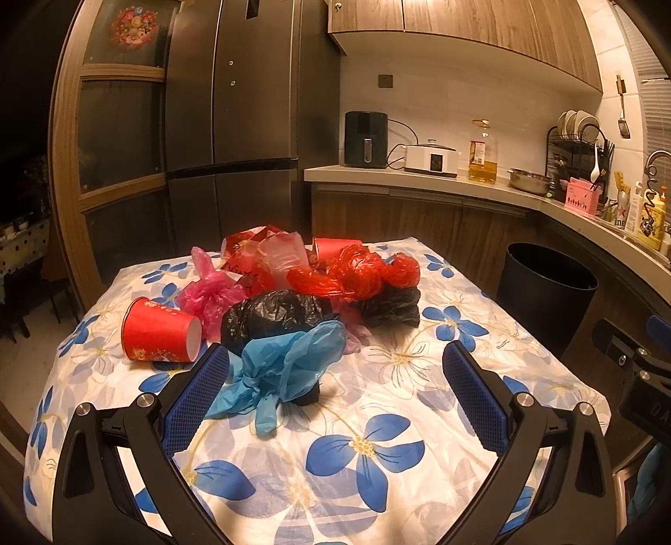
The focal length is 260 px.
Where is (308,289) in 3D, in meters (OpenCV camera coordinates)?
(-0.026, 0.015, 0.261)

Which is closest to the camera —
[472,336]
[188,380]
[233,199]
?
[188,380]

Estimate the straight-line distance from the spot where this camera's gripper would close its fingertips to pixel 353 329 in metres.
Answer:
0.17

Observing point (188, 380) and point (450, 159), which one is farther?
point (450, 159)

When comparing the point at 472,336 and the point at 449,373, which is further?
the point at 472,336

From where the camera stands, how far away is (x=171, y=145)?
3.109 feet

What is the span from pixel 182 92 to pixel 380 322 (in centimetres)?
127.1

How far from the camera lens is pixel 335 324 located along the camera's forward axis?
194 mm

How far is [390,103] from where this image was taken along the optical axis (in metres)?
1.23

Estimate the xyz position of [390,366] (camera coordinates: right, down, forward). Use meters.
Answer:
(0.062, 0.101, 0.268)

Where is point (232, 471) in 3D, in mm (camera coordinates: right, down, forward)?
(-79, 152, 146)

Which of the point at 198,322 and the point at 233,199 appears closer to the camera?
the point at 198,322

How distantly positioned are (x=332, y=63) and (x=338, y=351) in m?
1.47

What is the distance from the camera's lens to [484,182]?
107.9 cm

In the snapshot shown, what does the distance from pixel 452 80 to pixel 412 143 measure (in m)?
0.49

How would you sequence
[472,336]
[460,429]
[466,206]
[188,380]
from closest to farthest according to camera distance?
[188,380]
[460,429]
[472,336]
[466,206]

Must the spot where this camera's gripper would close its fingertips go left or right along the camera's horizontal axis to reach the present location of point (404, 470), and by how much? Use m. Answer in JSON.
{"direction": "right", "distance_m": 0.058}

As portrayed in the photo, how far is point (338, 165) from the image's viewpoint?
1.40 meters

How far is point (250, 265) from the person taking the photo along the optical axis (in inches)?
11.63

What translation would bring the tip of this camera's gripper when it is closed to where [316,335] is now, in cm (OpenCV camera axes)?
(-1.3, 1.0, 5.7)

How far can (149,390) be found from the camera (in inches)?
7.79

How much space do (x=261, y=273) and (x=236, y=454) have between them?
7.58 inches

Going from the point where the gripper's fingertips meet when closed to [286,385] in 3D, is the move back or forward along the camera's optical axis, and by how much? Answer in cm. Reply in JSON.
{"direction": "forward", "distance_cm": 6.2}

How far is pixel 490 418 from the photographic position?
0.210 ft

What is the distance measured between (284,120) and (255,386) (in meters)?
0.88

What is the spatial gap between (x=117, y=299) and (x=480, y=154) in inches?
57.41

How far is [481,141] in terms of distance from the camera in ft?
3.31
